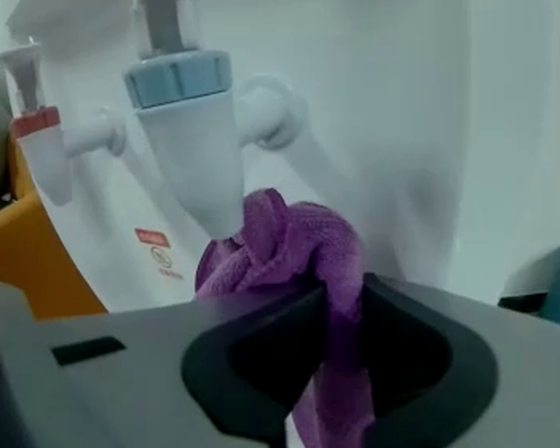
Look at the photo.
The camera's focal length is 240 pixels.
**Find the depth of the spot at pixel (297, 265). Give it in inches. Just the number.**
4.4

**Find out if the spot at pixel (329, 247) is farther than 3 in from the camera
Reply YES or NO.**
YES

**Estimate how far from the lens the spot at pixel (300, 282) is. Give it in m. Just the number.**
0.108

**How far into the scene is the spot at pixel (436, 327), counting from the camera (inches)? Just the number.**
2.4

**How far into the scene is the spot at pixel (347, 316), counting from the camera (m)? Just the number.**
0.102

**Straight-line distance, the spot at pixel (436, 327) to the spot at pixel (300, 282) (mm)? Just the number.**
58

